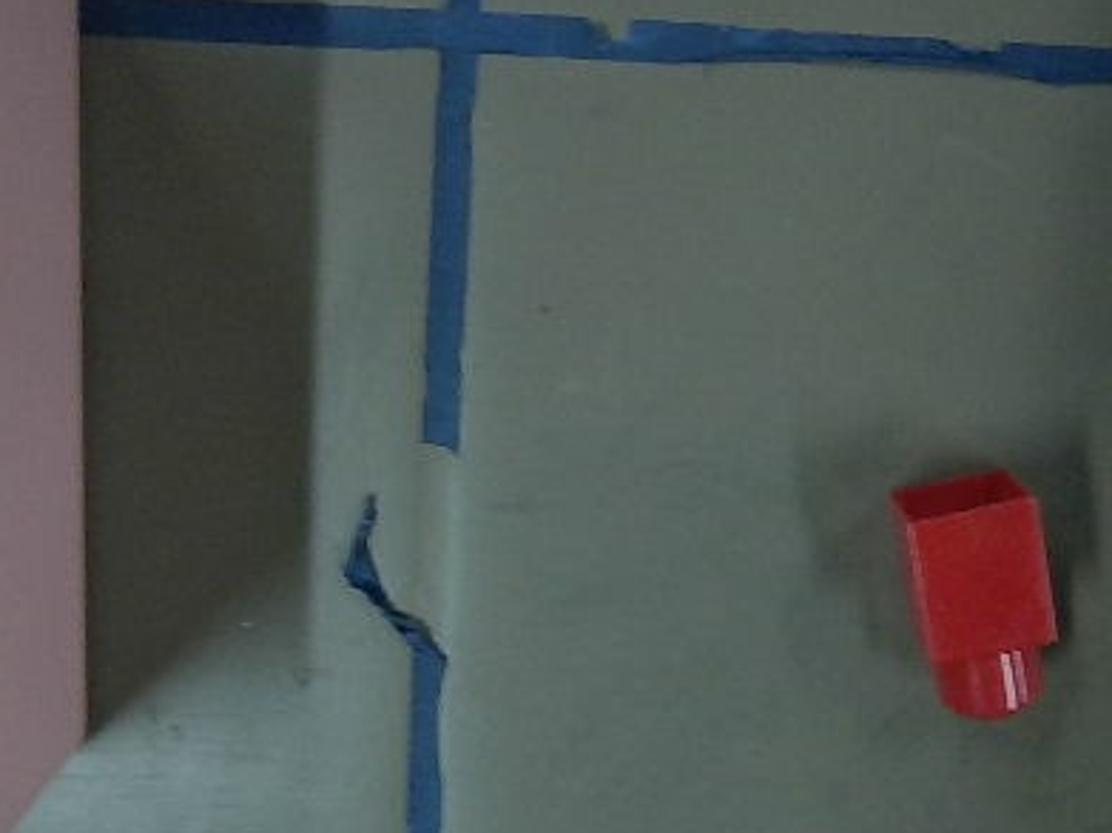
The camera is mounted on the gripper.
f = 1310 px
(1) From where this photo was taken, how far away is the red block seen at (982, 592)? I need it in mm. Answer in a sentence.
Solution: From where the picture was taken, the red block seen at (982, 592) is about 313 mm away.
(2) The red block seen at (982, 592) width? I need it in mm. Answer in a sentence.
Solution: To grasp the red block seen at (982, 592), the gripper must open about 31 mm.
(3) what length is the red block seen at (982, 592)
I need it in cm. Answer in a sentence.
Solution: Tip to tip, the red block seen at (982, 592) measures about 6.0 cm.
